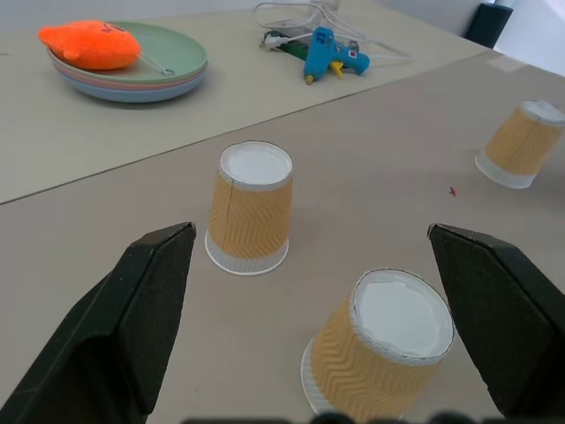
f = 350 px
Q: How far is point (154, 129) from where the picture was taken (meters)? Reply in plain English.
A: Point (154, 129) sits 0.399m from the camera.
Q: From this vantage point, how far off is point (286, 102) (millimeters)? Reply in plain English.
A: Point (286, 102) is at a depth of 491mm.
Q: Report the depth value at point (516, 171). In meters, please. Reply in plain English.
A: Seen from the camera, point (516, 171) lies at a depth of 0.405m.
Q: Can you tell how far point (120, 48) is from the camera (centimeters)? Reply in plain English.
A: The z-distance from the camera to point (120, 48) is 41.9cm.
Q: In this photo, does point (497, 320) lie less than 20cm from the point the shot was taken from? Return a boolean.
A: True
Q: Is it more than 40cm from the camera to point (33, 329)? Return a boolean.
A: False
